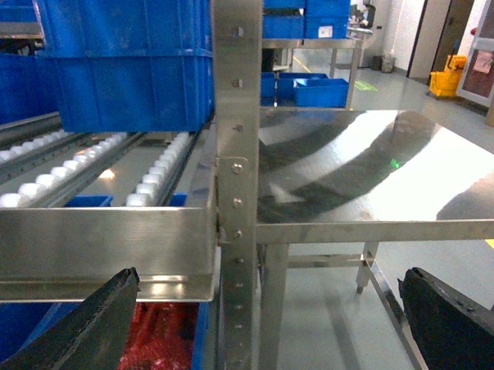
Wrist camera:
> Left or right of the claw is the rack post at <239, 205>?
left
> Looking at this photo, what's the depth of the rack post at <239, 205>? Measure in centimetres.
about 41.9 centimeters
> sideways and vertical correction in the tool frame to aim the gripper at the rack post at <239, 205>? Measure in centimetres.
1.1 centimeters to the left and 14.3 centimeters down
